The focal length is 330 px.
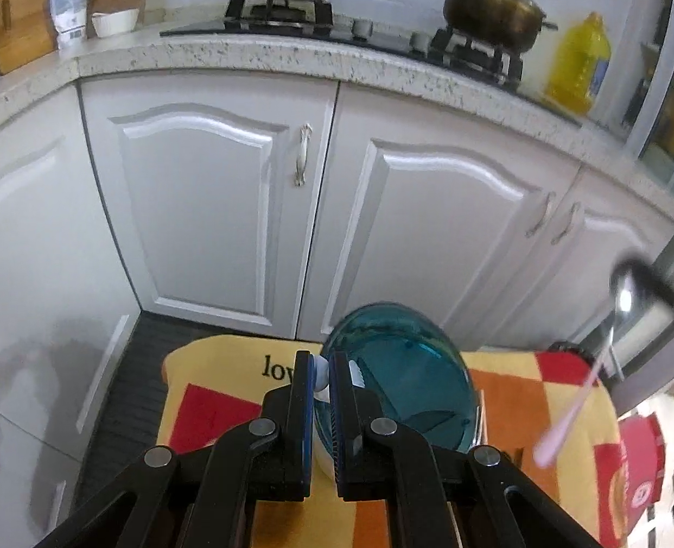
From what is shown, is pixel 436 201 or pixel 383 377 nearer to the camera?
pixel 383 377

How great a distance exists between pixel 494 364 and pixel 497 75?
0.582 m

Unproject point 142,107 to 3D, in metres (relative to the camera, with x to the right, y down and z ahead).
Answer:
(-0.312, -0.276, 0.431)

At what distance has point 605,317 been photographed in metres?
0.782

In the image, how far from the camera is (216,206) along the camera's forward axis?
0.582 metres

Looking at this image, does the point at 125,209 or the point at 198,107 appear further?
the point at 125,209

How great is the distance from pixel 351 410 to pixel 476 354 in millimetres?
363

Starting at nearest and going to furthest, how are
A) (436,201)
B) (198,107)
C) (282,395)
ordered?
(282,395), (198,107), (436,201)

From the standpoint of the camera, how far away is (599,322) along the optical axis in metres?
0.798

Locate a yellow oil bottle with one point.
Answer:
(581, 64)

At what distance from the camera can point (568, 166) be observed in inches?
18.41

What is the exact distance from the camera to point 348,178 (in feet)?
1.755

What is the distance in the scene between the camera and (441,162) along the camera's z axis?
50.1 cm

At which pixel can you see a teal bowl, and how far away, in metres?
[405,379], 0.254 metres

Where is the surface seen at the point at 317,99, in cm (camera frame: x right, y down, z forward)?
(-2.5, -25.1, 43.4)

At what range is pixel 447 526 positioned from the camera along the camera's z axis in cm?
4.7

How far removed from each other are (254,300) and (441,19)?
3.144 ft

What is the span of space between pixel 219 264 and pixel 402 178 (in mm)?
424

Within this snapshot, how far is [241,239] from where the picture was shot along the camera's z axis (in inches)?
25.17
